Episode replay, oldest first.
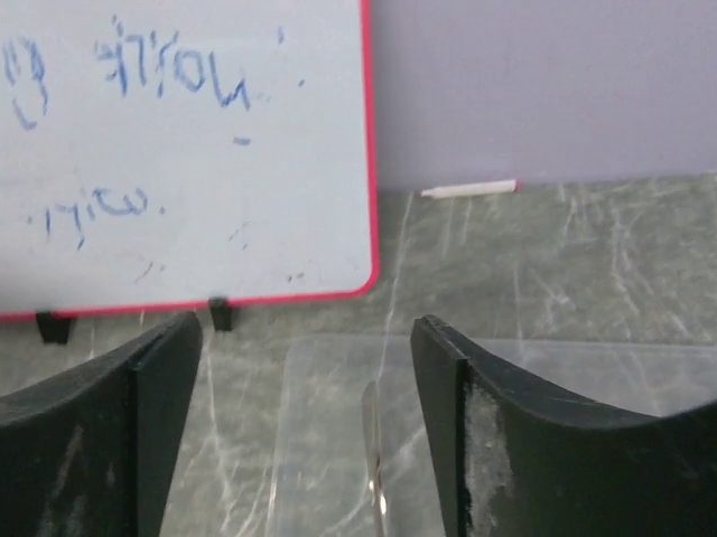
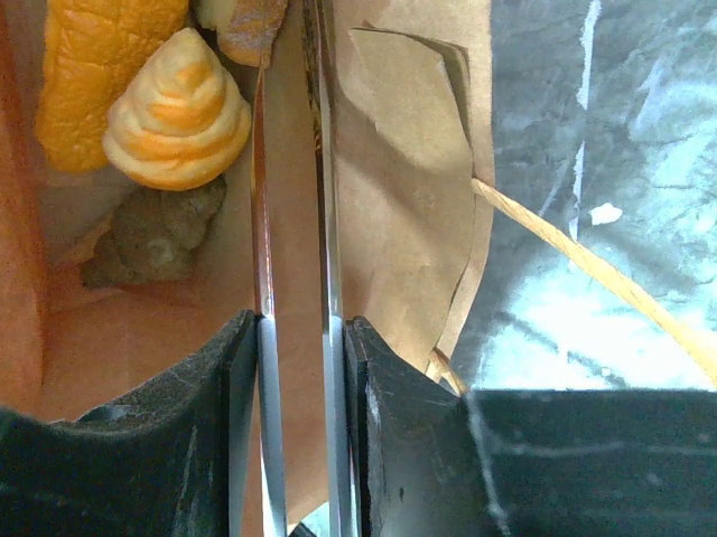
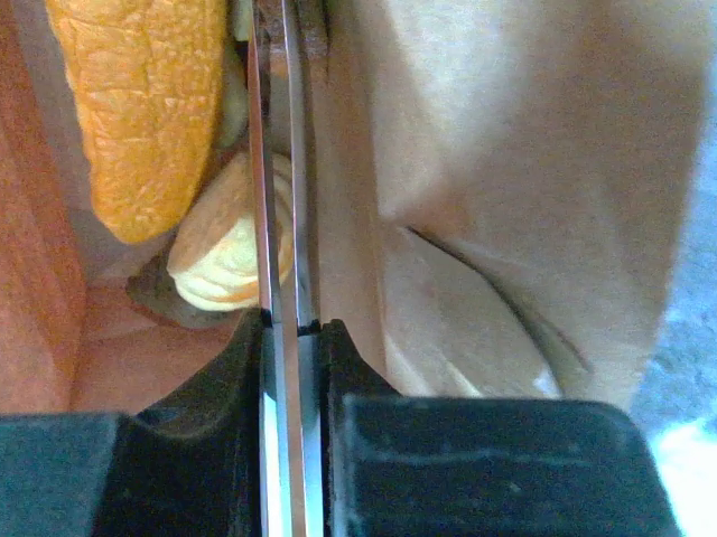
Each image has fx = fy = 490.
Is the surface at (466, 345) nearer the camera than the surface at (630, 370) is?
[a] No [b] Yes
[a]
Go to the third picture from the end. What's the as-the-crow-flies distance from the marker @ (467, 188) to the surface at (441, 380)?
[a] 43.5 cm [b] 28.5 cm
[a]
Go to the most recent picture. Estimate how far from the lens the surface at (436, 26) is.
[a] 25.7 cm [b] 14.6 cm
[b]
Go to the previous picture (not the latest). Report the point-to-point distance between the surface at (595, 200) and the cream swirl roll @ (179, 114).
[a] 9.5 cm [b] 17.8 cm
[b]
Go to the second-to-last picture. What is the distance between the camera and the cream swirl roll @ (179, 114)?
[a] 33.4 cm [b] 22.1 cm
[b]
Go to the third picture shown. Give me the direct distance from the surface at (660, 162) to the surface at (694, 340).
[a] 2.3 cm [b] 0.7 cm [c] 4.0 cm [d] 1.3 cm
[c]
